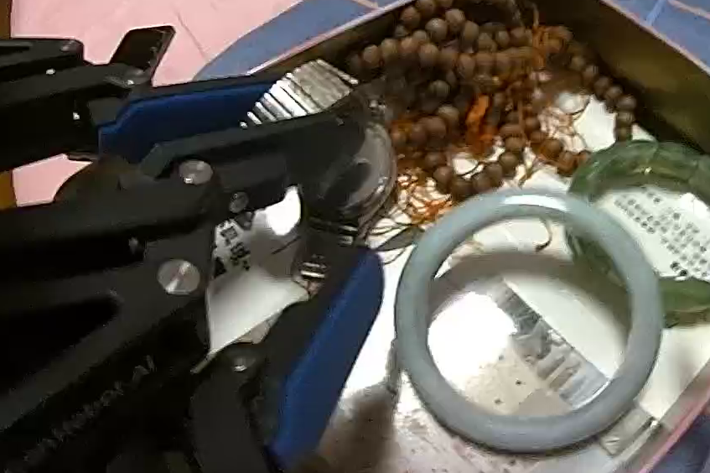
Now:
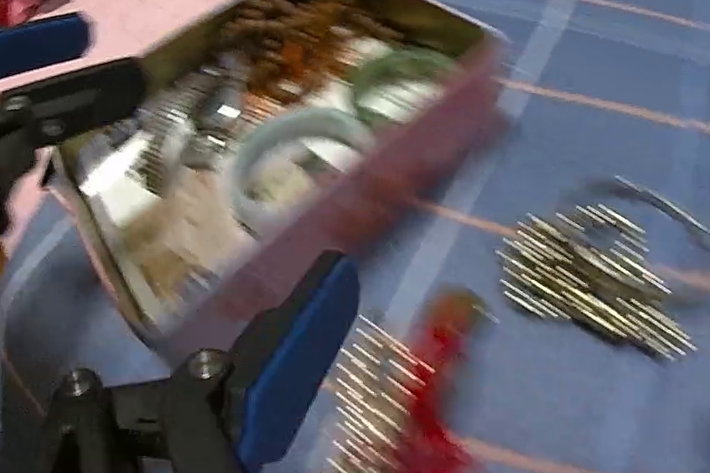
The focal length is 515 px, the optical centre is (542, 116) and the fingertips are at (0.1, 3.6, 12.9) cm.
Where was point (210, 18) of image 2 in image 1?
[347, 28]
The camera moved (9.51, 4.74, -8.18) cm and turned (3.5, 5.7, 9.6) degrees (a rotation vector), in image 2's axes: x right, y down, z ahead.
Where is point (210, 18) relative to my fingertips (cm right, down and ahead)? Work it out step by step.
Same point in image 1: (347, 28)
Lens distortion: too large to triangulate
Depth by eye ≈ 23.1 cm
Right of the camera ≈ -17.8 cm
Down from the camera ≈ -5.3 cm
From the fingertips = (right, down, depth) − fingertips = (-17.8, -5.3, 23.1) − (0.1, 3.6, 12.9) = (-17.9, -8.9, 10.2) cm
Between the fingers? no
